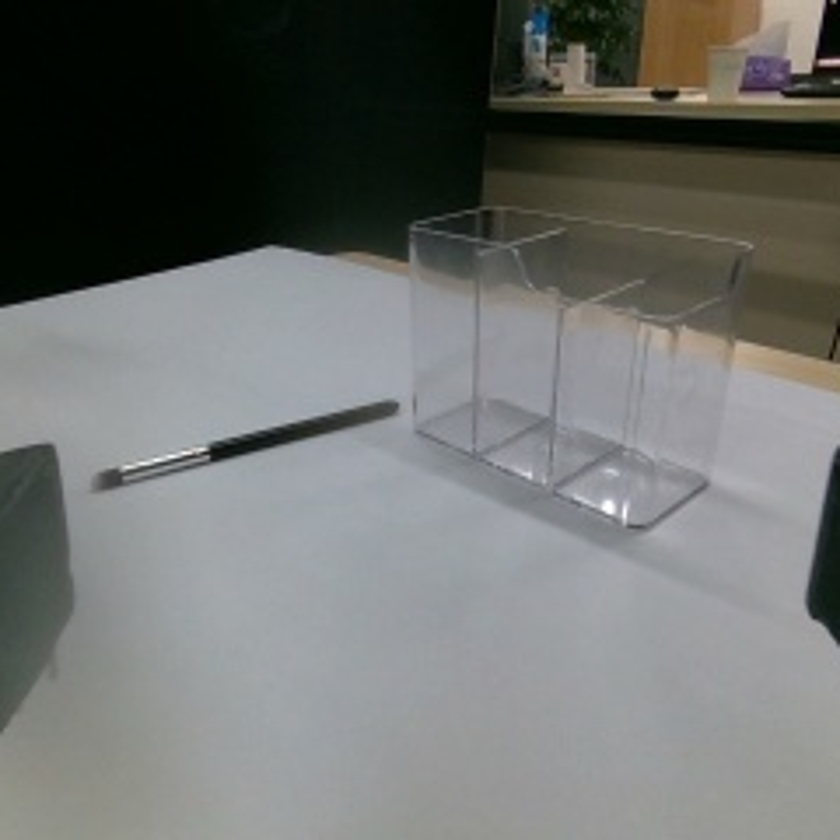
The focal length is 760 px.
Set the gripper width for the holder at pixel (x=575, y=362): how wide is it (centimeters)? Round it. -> Around 13 cm
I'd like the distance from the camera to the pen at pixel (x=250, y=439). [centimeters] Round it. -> Around 36 cm
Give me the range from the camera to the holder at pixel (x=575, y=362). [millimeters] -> Around 281 mm
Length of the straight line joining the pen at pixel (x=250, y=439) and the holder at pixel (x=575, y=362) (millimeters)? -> Around 157 mm
